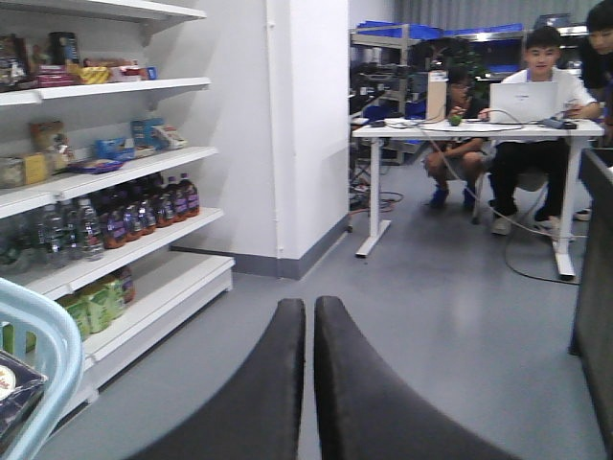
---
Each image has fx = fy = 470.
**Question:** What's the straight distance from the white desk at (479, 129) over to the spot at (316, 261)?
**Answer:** 1.12 m.

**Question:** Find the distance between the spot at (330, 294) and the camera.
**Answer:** 2.33 m.

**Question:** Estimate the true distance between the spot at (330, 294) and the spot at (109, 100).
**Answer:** 1.33 m.

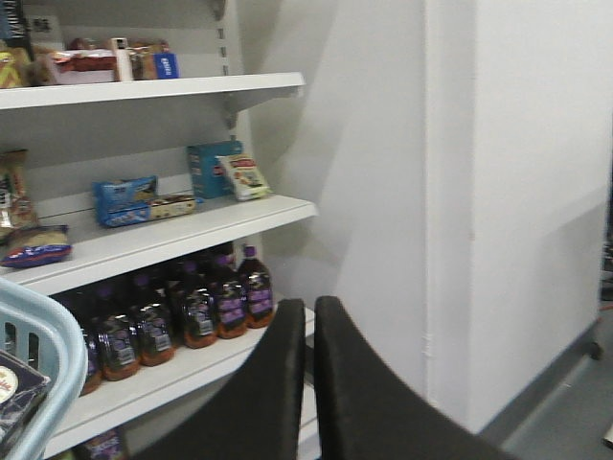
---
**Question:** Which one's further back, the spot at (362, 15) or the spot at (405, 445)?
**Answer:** The spot at (362, 15).

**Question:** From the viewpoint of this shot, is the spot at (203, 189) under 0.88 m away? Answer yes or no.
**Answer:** No.

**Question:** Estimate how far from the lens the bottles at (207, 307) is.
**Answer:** 1.12 m.

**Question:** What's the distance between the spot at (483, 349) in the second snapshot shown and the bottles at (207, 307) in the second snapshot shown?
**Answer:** 0.69 m.

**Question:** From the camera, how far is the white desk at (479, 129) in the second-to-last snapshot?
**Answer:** 2.38 m.

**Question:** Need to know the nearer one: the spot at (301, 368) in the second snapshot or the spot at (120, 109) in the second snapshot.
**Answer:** The spot at (301, 368) in the second snapshot.

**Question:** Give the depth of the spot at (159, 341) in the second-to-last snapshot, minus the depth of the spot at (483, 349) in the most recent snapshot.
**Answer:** 0.78 m.

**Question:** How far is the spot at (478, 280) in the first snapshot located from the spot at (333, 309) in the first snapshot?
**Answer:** 2.47 m.

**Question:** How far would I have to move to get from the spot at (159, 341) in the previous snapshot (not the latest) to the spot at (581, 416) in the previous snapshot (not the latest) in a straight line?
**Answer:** 1.54 m.

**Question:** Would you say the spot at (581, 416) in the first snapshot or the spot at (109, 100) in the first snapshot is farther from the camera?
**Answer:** The spot at (109, 100) in the first snapshot.

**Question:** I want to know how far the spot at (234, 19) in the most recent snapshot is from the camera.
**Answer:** 1.32 m.

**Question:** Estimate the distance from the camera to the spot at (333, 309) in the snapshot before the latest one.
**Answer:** 0.11 m.

